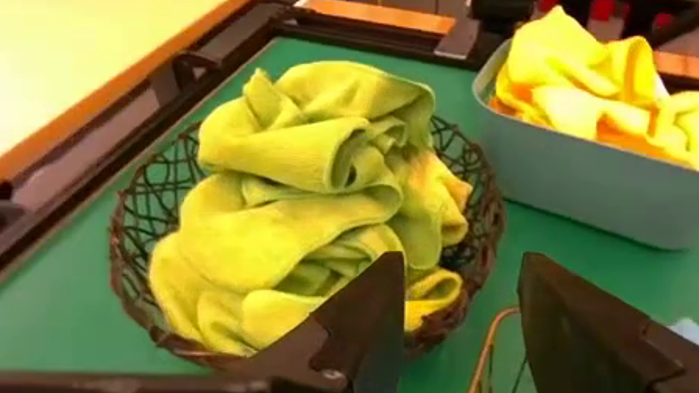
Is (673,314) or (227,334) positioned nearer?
(227,334)

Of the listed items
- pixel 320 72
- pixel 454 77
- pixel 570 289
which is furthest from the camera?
pixel 454 77

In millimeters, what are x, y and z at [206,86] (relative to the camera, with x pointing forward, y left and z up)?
(742, 201, 158)

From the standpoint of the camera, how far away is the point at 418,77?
749 mm

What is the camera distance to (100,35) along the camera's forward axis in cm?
84.4

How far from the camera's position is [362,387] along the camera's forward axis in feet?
0.213

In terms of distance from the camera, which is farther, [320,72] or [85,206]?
[85,206]

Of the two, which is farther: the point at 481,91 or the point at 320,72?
the point at 481,91

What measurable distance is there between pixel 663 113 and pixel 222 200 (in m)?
0.406

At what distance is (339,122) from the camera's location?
1.135 feet

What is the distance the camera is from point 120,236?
0.402m

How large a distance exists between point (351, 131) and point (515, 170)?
246 mm

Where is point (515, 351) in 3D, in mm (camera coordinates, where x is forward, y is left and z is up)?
(432, -146, -136)

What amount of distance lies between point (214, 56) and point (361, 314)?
0.765m

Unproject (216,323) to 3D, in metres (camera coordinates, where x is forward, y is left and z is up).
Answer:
(0.347, 0.087, -0.084)

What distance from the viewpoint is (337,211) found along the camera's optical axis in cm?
36.5

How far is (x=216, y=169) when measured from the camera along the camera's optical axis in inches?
15.91

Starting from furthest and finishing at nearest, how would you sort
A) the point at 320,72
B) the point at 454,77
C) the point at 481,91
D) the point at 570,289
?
the point at 454,77, the point at 481,91, the point at 320,72, the point at 570,289

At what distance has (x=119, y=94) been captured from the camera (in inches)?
29.67

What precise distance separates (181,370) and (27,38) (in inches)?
26.60

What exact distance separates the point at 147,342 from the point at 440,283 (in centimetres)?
26.1

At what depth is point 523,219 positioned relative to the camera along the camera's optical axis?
21.49 inches

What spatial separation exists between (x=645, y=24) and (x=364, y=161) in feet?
2.768
